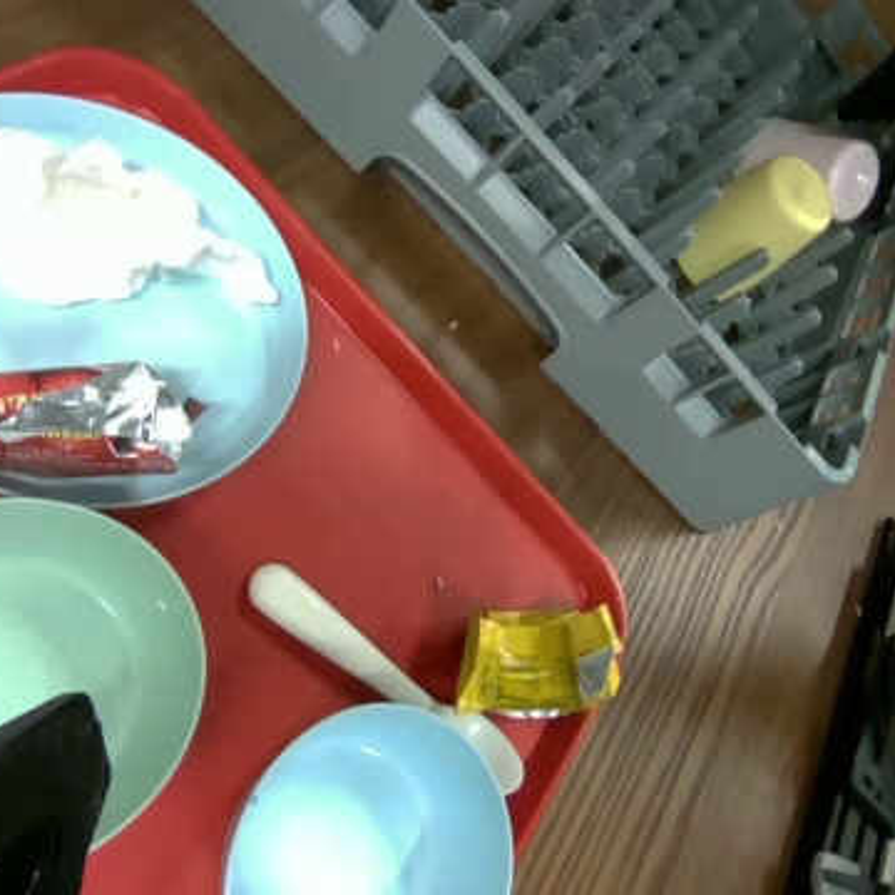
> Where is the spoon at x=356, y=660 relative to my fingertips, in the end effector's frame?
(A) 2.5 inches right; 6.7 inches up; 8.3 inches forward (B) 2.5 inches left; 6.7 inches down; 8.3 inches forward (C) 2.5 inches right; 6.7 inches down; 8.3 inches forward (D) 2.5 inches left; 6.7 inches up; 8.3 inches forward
B
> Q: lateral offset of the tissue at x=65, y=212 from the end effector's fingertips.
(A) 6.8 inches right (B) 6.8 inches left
B
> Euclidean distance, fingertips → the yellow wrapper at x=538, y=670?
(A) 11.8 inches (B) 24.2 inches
A
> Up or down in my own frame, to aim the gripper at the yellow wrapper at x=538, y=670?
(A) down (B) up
A
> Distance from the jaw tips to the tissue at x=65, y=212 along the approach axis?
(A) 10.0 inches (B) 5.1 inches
A
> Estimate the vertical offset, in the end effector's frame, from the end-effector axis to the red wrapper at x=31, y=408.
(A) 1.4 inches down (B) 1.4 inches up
A
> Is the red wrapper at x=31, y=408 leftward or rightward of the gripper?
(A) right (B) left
B
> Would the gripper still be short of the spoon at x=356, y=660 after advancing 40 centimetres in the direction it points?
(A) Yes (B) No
B
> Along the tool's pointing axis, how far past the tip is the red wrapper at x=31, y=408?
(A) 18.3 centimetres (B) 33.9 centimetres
A
